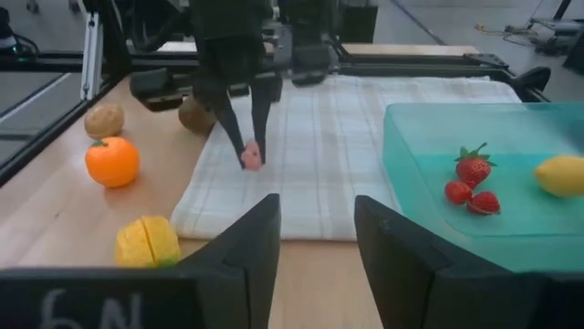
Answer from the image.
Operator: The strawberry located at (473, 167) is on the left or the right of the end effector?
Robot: right
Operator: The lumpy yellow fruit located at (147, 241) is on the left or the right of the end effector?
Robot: left
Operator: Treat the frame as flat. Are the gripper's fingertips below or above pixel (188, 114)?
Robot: below
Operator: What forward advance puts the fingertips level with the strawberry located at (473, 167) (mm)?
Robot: ~200 millimetres
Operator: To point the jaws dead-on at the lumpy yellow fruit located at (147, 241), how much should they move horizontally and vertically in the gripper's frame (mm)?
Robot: left: 123 millimetres, down: 84 millimetres
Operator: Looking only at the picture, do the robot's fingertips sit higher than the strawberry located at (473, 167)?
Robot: no
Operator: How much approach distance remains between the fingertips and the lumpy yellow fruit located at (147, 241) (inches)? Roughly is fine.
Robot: ~4 inches
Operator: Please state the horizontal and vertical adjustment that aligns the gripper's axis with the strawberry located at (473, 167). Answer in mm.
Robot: right: 187 millimetres, down: 61 millimetres
